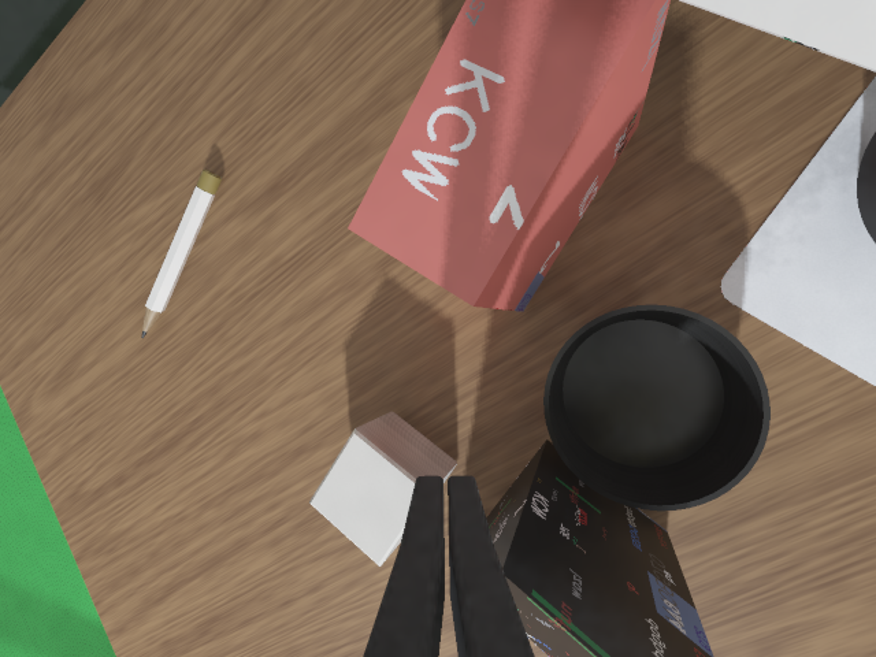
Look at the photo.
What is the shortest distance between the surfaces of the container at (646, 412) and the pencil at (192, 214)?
20.9 centimetres.
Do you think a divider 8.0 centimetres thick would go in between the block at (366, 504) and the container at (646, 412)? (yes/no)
No.
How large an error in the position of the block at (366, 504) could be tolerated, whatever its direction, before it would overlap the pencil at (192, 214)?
15.1 centimetres.
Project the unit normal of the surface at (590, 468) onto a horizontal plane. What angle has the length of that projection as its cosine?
4°.
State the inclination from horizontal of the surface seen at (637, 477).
80°.
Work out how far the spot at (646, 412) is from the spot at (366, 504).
12.4 centimetres.
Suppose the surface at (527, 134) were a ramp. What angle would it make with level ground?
0°.
